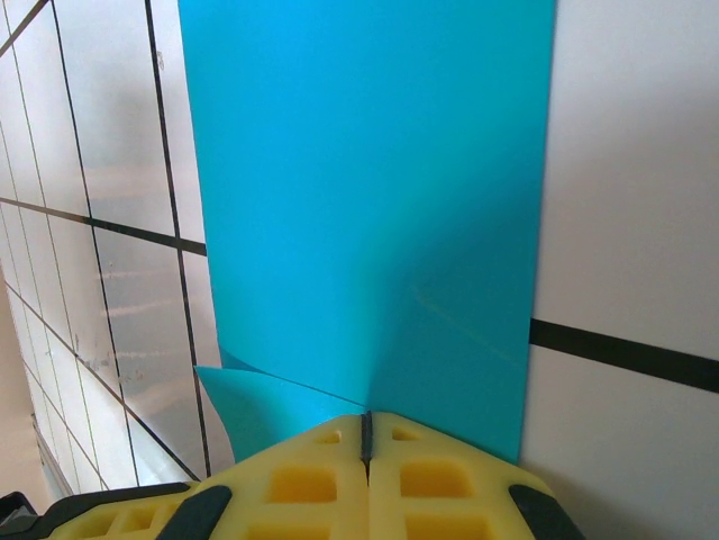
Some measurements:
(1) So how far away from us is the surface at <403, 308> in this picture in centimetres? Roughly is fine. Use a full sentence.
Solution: The distance from the camera to the surface at <403, 308> is 8 cm.
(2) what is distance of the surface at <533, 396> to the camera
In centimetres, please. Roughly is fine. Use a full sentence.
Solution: By my estimate, the surface at <533, 396> is 7 cm from the camera.
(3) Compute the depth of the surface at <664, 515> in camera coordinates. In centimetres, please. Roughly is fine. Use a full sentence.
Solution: In camera coordinates, the surface at <664, 515> has a depth of 6 cm.
